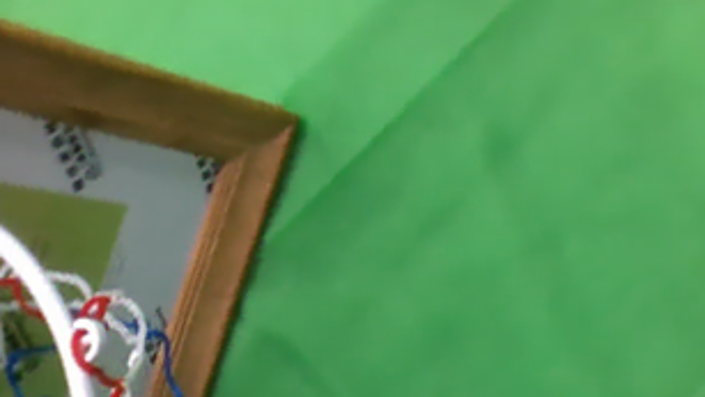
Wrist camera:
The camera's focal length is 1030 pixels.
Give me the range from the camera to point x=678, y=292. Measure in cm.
46.0
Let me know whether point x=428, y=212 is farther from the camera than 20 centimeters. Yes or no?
Yes
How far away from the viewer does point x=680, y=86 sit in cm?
45.7
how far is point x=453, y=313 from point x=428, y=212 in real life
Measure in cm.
4.8
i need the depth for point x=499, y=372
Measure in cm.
47.4
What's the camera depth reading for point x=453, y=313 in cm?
47.7
